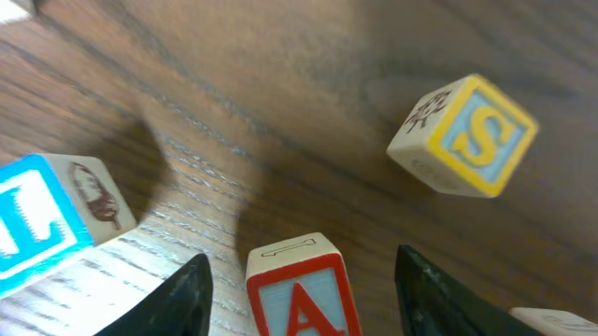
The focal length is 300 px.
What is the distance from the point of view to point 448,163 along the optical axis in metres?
0.095

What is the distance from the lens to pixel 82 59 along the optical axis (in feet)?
0.364

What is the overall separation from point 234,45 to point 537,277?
0.161m

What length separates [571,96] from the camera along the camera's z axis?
0.442ft

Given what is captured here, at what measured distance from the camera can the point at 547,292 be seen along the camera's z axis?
0.429 ft

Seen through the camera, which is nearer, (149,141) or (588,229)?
(149,141)

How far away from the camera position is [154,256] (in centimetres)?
11.2

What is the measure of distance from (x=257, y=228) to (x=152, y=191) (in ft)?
0.136

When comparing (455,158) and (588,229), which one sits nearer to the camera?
(455,158)

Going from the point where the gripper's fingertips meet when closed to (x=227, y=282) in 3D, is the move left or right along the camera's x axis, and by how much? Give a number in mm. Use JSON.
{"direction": "left", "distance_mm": 26}

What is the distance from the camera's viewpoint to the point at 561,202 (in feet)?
0.436

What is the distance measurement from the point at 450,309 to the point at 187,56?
116 mm

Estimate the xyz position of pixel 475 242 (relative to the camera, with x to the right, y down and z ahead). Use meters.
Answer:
(0.076, 0.032, 0.127)

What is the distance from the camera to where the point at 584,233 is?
13.4 cm

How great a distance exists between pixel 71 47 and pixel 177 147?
53mm

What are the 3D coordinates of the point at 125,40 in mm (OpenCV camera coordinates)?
(-64, -47, 113)

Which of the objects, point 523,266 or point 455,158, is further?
point 523,266

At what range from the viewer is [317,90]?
0.121m

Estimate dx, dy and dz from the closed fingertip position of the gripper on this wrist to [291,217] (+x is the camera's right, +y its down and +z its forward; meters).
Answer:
(-0.001, -0.015, 0.024)

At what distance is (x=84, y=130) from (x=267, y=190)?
0.071 metres

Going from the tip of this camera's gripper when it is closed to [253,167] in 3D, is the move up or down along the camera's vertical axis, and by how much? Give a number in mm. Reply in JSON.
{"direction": "up", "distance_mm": 35}

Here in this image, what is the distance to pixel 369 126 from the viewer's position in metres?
0.123

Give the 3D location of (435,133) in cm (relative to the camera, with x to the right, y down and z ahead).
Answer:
(4.4, -1.1, 9.5)

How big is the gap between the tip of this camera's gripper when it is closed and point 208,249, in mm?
39

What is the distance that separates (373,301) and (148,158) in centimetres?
10.4
